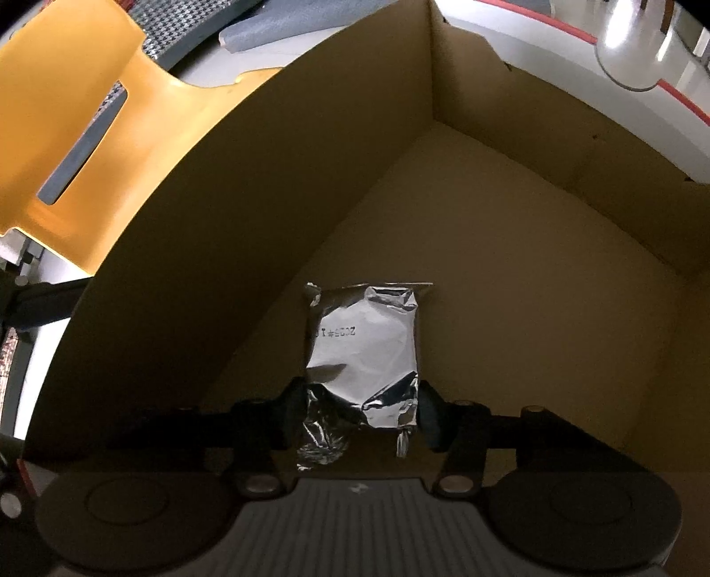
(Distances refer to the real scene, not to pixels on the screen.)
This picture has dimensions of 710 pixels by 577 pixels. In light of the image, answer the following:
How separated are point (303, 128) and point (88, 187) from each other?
33.7cm

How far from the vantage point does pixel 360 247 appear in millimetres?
196

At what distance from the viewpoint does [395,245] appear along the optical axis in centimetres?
19.2

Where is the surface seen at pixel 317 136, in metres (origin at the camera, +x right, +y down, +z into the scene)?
(-0.019, -0.084, 0.145)

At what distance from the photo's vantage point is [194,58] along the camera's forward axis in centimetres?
80.7

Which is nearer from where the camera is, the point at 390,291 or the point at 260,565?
the point at 260,565

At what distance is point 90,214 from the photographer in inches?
10.99

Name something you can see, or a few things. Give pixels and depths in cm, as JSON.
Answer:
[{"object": "open cardboard box", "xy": [510, 231], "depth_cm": 18.0}, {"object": "crumpled silver foil packet", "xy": [364, 350], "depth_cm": 13.7}]

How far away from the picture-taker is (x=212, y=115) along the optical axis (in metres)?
0.273

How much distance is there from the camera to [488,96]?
0.165 metres

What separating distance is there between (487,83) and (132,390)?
0.860ft

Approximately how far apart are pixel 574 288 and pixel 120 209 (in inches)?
16.36

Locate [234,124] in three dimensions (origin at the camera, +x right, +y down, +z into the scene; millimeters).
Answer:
(-47, -70, 106)

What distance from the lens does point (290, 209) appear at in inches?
6.41

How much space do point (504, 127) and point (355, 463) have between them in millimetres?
219

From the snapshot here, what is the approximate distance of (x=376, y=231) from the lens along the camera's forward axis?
0.198 metres

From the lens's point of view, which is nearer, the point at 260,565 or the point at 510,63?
the point at 260,565

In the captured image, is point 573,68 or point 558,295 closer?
point 573,68
